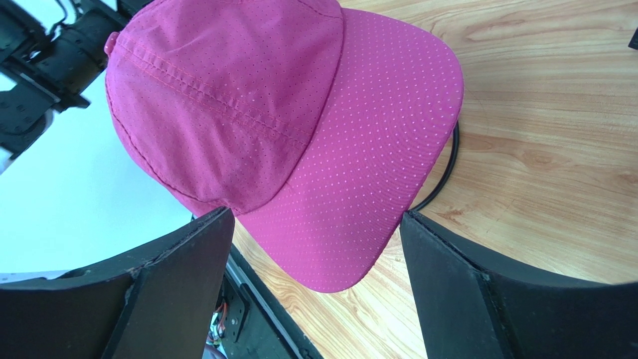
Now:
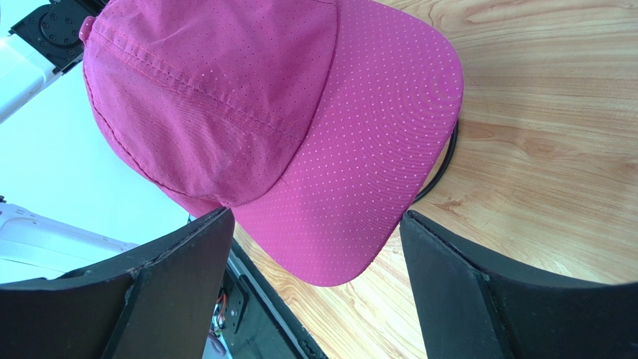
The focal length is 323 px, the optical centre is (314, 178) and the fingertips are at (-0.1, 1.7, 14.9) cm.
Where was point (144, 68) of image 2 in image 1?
[159, 75]
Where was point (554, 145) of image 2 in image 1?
[551, 157]
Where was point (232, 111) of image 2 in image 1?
[239, 115]
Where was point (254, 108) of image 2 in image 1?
[261, 113]
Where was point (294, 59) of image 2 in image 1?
[300, 67]
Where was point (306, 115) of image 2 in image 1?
[311, 120]
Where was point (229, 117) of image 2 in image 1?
[236, 122]
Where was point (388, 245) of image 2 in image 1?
[390, 252]
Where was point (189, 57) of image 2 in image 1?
[201, 65]
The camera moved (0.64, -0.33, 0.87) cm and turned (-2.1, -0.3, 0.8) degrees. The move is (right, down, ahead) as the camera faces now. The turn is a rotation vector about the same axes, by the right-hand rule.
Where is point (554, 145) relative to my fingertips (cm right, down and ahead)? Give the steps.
Same point in image 1: (551, 157)
Lens distortion: small
Without the rotation = (551, 157) rotated by (2.1, 0.3, -0.8) degrees = (554, 142)
Parallax in y = 142 - 145 = -3 px, too small to triangulate
Depth ~ 20.7 cm
Right of the camera ~ 15.6 cm
Down from the camera ~ -2.1 cm
Offset = (right, down, depth) - fingertips = (15.6, -2.1, 20.7) - (-0.1, 1.7, 14.9) = (15.7, -3.8, 5.8) cm
Between the fingers? no
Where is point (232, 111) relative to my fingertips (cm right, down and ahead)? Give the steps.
Same point in image 1: (239, 115)
Lens distortion: small
Without the rotation = (239, 115) rotated by (2.1, 0.3, -0.8) degrees = (239, 104)
Parallax in x = 239 - 232 = 7 px, too small to triangulate
Depth ~ 17.0 cm
Right of the camera = (x - centre x) * depth / focal length = (232 - 314) * 17.0 / 323 = -4.3 cm
Down from the camera = (y - centre y) * depth / focal length = (111 - 178) * 17.0 / 323 = -3.5 cm
Offset = (right, down, depth) - fingertips = (-4.3, -3.5, 17.0) - (-0.1, 1.7, 14.9) = (-4.2, -5.2, 2.1) cm
Between the fingers? no
